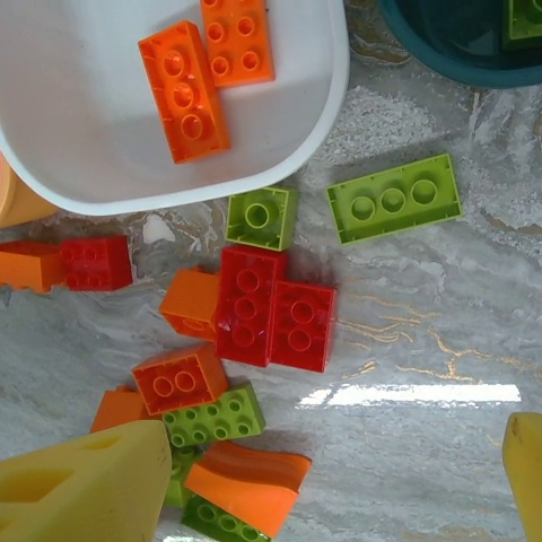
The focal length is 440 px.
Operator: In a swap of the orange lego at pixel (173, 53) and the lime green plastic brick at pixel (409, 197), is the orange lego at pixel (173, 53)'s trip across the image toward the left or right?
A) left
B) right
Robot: B
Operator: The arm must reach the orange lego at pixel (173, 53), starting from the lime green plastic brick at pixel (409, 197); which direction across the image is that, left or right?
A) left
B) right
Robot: A
